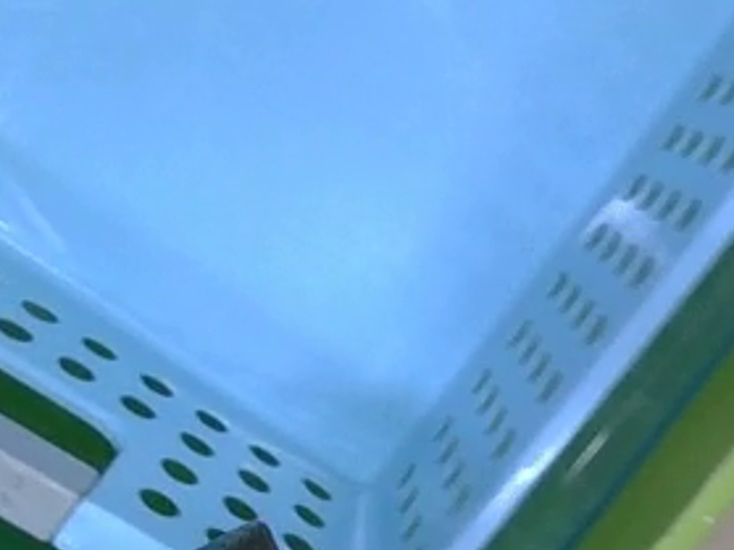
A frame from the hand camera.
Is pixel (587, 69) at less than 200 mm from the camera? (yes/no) no
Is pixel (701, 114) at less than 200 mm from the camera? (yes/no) no
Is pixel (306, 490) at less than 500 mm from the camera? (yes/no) yes
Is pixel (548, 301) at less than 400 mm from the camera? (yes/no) yes
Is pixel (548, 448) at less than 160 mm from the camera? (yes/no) no
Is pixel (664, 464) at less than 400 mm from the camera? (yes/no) yes
